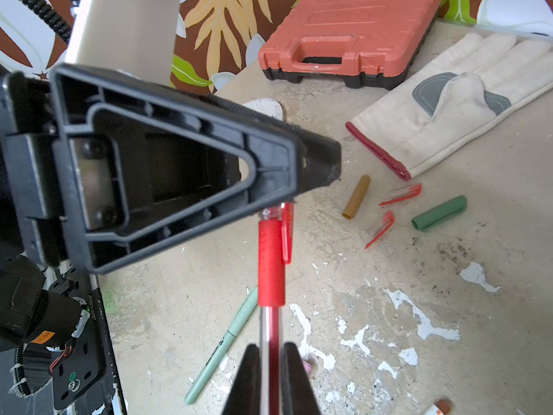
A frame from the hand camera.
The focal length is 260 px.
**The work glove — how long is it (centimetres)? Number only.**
25.1

